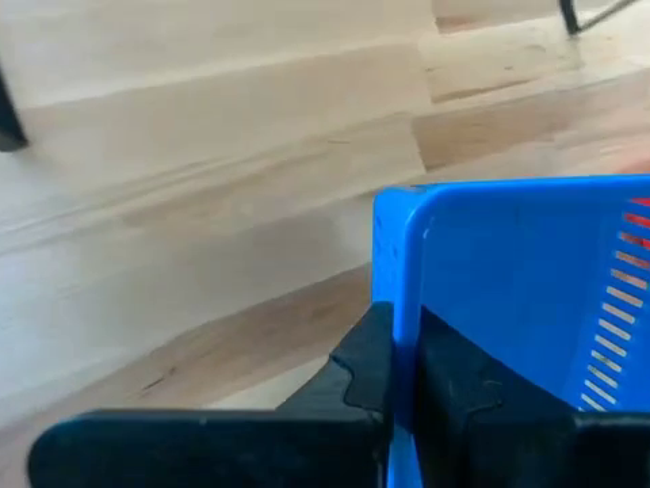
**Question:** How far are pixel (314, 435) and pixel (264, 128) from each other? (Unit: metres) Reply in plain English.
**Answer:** Measured point to point, pixel (314, 435) and pixel (264, 128) are 0.253 m apart.

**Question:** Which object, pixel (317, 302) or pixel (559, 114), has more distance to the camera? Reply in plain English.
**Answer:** Of pixel (317, 302) and pixel (559, 114), the one farther from the camera is pixel (559, 114).

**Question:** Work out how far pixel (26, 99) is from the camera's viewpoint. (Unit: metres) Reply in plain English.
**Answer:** The depth of pixel (26, 99) is 0.239 m.

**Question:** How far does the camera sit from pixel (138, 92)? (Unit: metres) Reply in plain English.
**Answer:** Pixel (138, 92) is at a depth of 0.253 m.

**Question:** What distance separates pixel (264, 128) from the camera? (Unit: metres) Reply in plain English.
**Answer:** Along the camera's viewing axis, pixel (264, 128) is 0.271 m out.

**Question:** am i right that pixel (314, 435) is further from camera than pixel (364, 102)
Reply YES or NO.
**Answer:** NO

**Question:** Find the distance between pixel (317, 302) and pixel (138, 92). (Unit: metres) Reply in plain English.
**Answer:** distance from pixel (317, 302) to pixel (138, 92) is roughly 0.157 m

